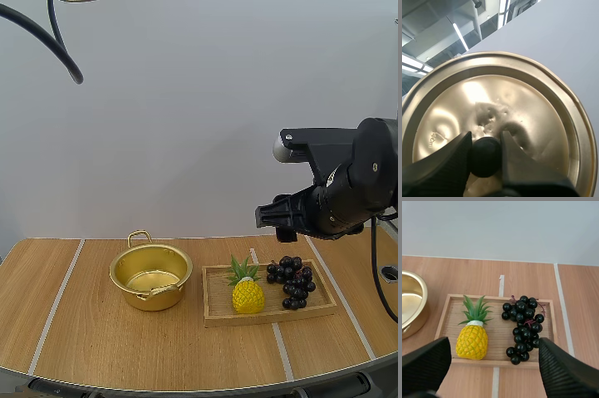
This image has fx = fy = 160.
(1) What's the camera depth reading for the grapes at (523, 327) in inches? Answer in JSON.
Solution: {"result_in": 13}
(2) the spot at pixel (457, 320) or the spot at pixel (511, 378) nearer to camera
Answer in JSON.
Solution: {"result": "spot at pixel (511, 378)"}
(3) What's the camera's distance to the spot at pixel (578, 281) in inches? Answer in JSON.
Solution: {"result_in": 18}
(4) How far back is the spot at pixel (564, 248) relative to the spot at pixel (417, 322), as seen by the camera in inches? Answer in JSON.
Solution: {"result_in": 3}
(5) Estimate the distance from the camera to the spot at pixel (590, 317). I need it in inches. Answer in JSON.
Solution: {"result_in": 15}
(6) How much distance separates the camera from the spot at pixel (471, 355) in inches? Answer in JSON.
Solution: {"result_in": 11}
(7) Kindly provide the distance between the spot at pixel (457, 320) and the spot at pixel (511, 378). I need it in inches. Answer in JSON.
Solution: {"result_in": 7}
